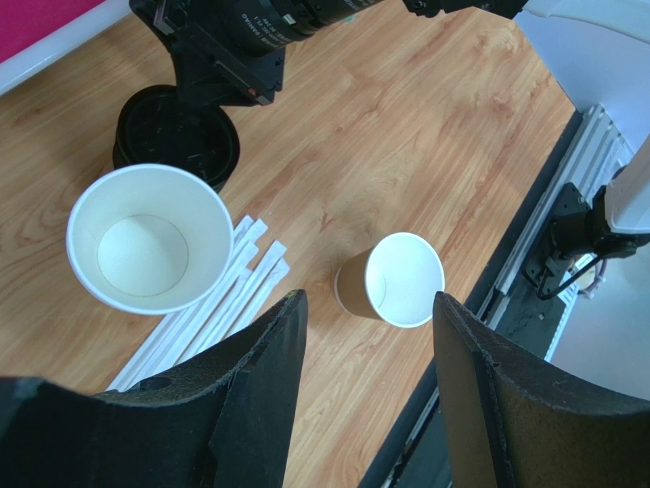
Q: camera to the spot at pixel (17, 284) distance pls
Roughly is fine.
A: 36 cm
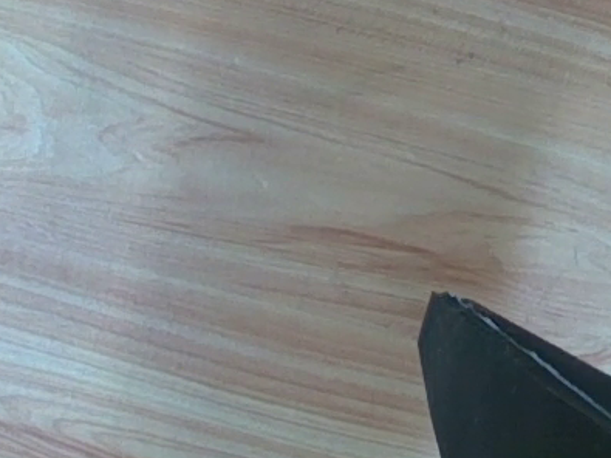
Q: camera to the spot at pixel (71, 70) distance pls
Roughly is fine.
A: 33 cm
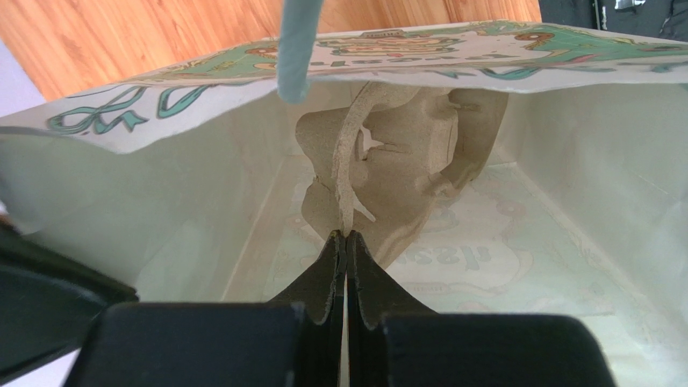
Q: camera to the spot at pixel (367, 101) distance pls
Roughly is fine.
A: 12 cm
